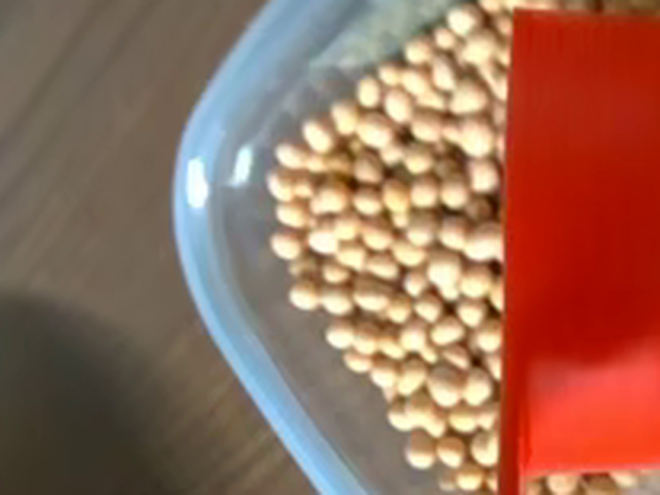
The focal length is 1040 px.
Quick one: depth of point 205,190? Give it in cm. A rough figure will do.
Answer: 20cm.
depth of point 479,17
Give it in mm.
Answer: 190mm.
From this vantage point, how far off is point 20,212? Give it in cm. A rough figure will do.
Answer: 35cm.
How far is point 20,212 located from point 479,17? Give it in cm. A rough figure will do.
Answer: 20cm.
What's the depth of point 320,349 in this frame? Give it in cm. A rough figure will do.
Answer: 21cm.
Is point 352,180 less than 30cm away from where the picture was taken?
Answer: Yes.
